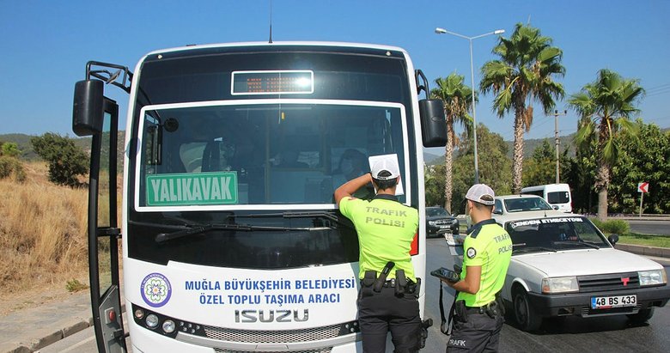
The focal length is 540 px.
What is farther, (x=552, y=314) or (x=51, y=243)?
(x=51, y=243)

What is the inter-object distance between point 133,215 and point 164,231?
0.99 feet

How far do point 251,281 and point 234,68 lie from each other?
5.28 feet

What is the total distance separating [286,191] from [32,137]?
1308 inches

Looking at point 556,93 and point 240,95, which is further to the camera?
point 556,93

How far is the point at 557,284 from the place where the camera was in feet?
21.5

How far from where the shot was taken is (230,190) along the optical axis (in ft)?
12.7

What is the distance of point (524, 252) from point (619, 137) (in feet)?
58.4

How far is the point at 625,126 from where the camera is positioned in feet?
72.9

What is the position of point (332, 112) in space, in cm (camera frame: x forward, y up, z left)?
(411, 48, 2)

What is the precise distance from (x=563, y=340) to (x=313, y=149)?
441cm

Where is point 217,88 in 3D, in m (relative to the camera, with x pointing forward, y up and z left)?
(4.11, 0.67, 0.88)

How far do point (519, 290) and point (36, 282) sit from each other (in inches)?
373

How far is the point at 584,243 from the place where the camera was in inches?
311

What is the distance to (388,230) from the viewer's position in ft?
11.7

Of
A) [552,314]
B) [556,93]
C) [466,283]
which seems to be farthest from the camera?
[556,93]

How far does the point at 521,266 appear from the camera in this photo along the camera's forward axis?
7.16 meters

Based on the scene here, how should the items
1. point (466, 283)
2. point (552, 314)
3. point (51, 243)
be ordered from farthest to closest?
point (51, 243) > point (552, 314) > point (466, 283)

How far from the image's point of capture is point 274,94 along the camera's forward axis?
161 inches

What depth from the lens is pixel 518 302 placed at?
7.21m

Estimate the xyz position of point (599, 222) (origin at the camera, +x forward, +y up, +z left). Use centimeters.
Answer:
(2167, -185, -1051)

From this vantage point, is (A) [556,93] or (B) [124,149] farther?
(A) [556,93]

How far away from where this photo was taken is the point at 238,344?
3.70 metres
